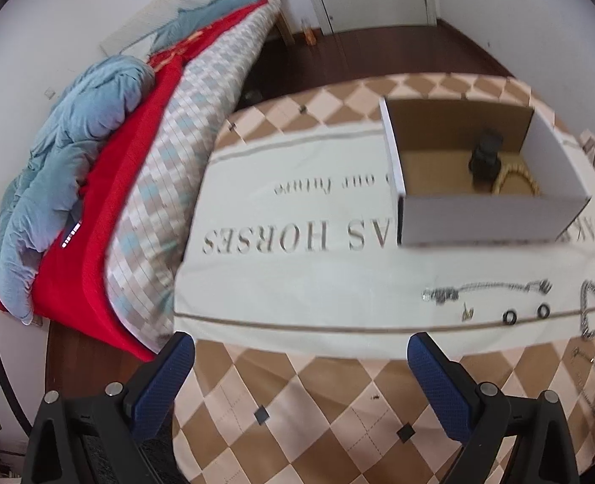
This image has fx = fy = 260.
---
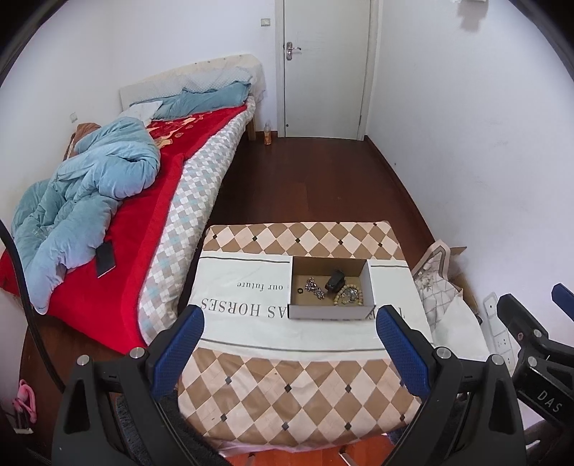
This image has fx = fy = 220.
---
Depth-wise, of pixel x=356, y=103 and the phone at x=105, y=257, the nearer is the phone at x=105, y=257.
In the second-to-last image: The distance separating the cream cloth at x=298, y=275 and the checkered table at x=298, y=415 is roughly 12 cm.
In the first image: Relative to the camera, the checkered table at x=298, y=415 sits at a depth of 17 cm.
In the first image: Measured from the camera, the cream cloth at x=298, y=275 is 23 cm away.
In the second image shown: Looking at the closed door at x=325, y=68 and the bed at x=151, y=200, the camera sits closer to the bed.
